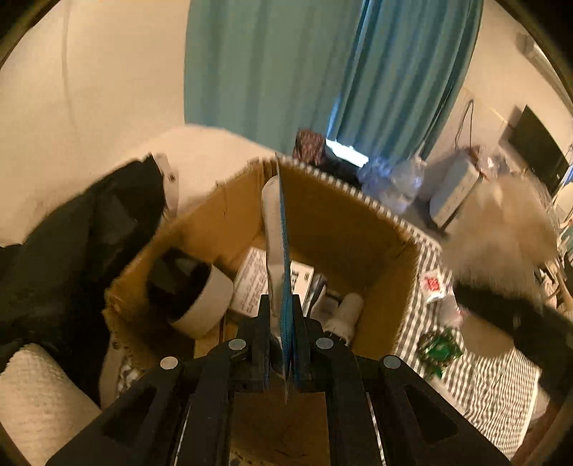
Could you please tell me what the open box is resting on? The open box is resting on a checked cloth.
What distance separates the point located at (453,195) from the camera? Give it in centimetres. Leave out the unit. 119
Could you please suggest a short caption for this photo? A gripper holds a thin object above an open cardboard box.
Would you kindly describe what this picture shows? A black gripper holds a thin, pale blue and white object over an open cardboard box with several items inside, in a room with teal curtains.
